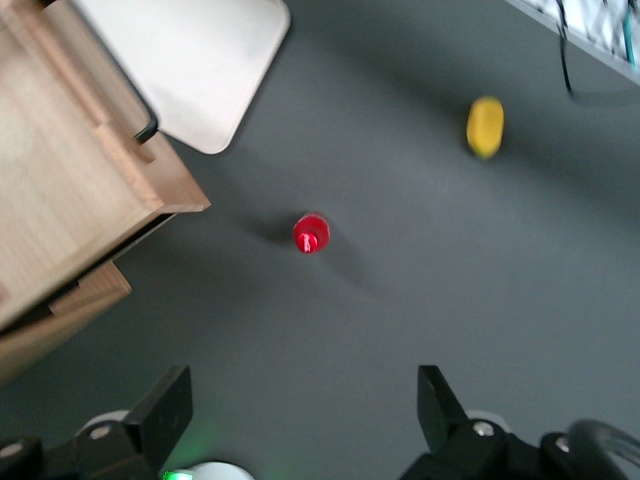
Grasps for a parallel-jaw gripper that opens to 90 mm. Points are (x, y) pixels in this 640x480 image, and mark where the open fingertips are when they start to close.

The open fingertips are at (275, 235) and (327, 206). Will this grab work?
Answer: No

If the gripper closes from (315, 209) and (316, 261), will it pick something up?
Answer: Yes

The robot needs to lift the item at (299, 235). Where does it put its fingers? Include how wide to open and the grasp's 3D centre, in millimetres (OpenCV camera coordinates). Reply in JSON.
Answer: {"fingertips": [[287, 234], [332, 234]], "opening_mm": 63, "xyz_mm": [-21, -9, 545]}

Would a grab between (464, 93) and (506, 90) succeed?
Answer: No

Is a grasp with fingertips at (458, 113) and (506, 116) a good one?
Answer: Yes

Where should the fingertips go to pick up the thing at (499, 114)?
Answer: [[460, 128], [503, 128]]

